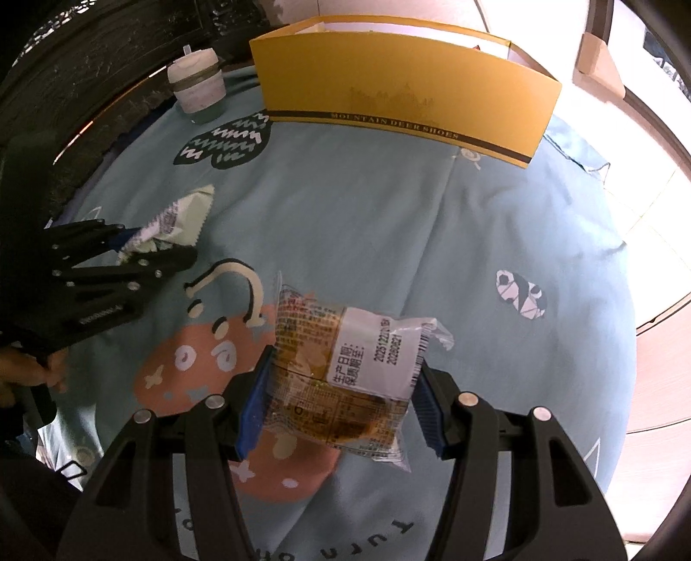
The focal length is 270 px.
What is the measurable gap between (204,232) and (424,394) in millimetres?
211

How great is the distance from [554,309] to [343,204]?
0.190 m

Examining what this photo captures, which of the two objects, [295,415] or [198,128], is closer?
[295,415]

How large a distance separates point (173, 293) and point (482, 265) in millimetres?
239

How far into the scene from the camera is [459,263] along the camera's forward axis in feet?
0.585

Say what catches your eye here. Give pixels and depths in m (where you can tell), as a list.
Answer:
- white lidded cup (199, 86): 0.261 m
- clear-wrapped pastry (346, 380)
- open yellow shoe box (401, 94): 0.213 m
- teal patterned cloth (431, 237): 0.190 m

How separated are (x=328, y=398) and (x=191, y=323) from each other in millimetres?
129

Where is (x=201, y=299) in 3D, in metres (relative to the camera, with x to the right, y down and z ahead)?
(-0.104, 0.013, 0.177)

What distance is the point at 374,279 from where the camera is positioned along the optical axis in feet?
0.580

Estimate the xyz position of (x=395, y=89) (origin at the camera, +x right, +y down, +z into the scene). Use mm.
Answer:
(53, -193, 210)

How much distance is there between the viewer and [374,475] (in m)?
0.117

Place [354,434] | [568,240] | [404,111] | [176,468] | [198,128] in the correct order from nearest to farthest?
[354,434]
[176,468]
[568,240]
[404,111]
[198,128]

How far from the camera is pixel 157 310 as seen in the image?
174mm

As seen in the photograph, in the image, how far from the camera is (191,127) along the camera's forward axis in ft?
1.054

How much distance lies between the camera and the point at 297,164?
241mm

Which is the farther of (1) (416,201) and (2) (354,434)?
(1) (416,201)

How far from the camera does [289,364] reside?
98 millimetres

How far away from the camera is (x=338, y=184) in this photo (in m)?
0.222
